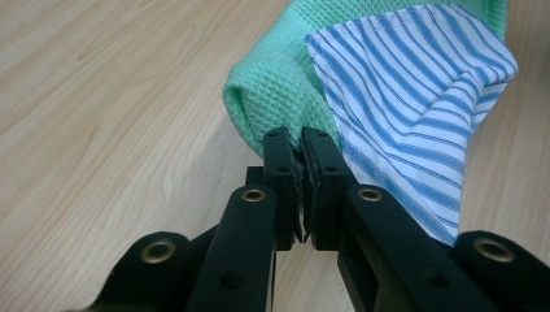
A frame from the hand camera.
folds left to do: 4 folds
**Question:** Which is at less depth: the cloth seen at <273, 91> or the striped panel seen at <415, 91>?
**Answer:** The cloth.

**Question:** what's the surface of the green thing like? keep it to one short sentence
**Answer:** it has a bumpy, waffle-like weave.

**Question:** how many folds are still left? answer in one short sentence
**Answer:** there are 4 folds left to do.

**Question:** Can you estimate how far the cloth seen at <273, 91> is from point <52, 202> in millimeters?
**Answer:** Roughly 179 mm.

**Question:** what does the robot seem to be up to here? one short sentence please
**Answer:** it seems to be picking up or moving cloths on a table.

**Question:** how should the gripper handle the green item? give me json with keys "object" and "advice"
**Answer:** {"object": "green cloth", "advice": "pinch a raised fold or edge gently and lift slowly so it doesn't drag the other cloth along"}

